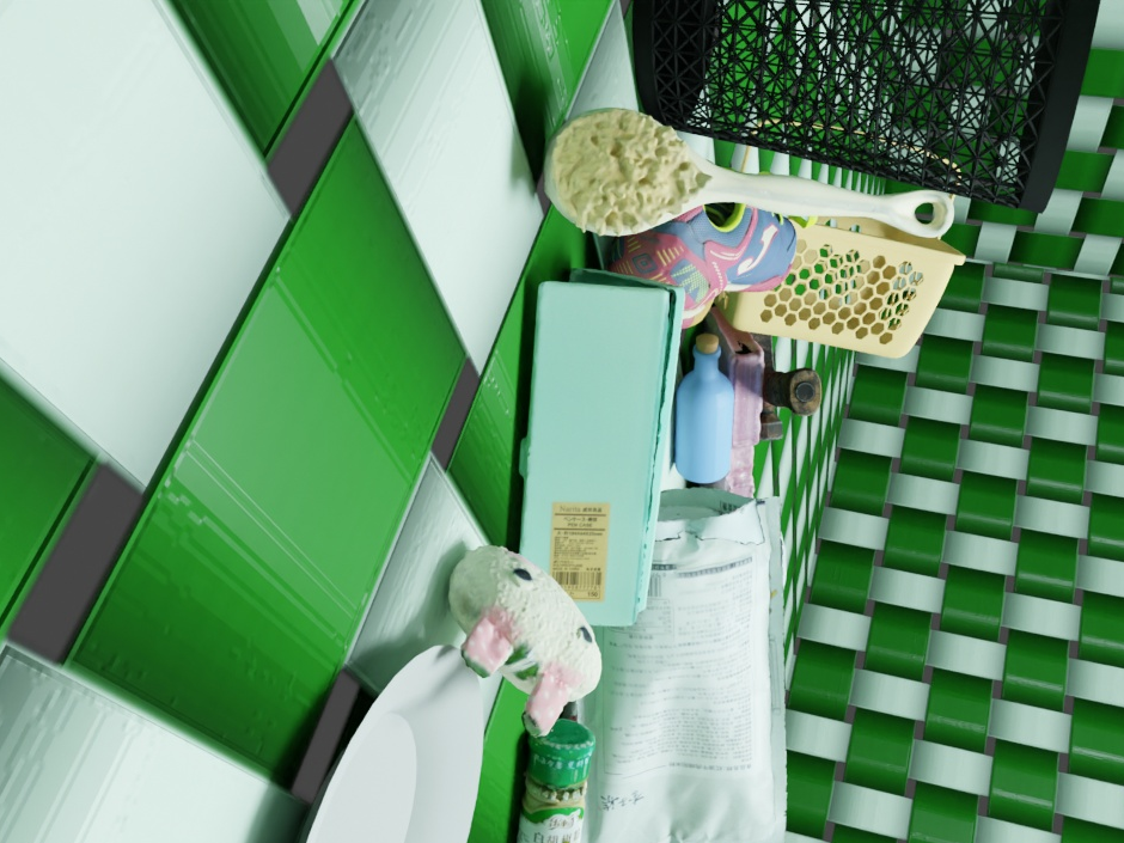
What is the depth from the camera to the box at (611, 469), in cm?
57.2
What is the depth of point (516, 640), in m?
0.489
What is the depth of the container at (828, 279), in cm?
90.0
